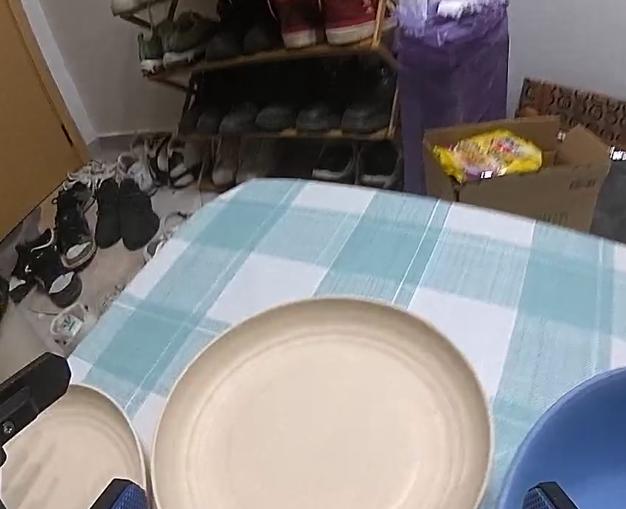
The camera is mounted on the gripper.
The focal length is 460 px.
Which one is less deep in the scene, the spot at pixel (251, 338) or the spot at pixel (181, 266)?

The spot at pixel (251, 338).

What's the distance to the spot at pixel (300, 502) from the camera position? A rough figure will do.

Approximately 226 millimeters.

How far apart, point to point, are the spot at pixel (300, 502) and the spot at pixel (82, 59)? A rough figure will do.

Approximately 1983 millimeters.

How far apart, point to point, are the spot at pixel (181, 266) and the spot at pixel (251, 338)? A rough figure will do.

Approximately 145 millimeters.

For this image, determine the depth of the spot at pixel (400, 206). A rough figure will do.

Approximately 413 millimeters.

How far away does the spot at pixel (435, 183) sit from the point where this was shot? A rough figure will do.

Approximately 798 millimeters.

